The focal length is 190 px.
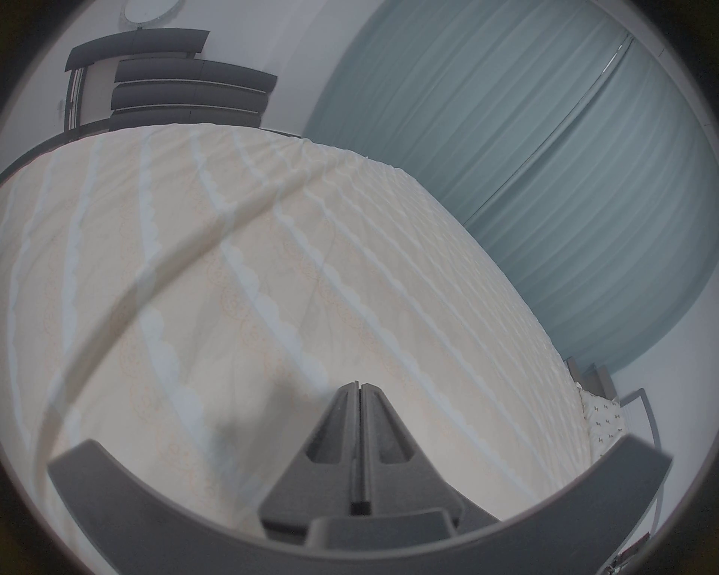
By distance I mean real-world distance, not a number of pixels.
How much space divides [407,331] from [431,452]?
0.389 feet

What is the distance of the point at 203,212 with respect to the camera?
0.489ft

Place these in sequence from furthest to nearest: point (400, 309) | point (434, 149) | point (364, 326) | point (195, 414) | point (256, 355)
point (434, 149) → point (400, 309) → point (364, 326) → point (256, 355) → point (195, 414)

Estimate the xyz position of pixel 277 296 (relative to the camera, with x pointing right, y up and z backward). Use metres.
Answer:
(-0.063, -0.007, -0.145)

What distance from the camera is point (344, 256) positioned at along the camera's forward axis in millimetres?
220

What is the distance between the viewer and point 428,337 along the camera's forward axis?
8.40 inches

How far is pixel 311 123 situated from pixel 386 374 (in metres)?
2.152

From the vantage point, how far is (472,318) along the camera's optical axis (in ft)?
1.013

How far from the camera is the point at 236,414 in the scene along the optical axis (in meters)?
0.086

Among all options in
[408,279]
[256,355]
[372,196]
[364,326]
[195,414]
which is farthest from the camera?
[372,196]

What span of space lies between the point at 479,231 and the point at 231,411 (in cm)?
135.7

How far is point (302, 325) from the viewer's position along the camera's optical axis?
0.143 m

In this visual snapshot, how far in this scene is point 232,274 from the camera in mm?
135

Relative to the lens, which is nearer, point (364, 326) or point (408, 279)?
point (364, 326)

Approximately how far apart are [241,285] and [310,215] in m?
0.140

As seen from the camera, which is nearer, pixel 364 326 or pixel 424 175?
pixel 364 326

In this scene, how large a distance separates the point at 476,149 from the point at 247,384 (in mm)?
1423

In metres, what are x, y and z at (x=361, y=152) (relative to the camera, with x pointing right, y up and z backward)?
(0.025, 1.057, -1.339)

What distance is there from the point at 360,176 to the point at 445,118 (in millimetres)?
1061

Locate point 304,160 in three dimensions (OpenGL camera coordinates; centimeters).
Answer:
(-10.2, 24.2, -32.4)

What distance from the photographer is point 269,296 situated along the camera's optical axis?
142 millimetres

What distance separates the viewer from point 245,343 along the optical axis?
0.113 meters
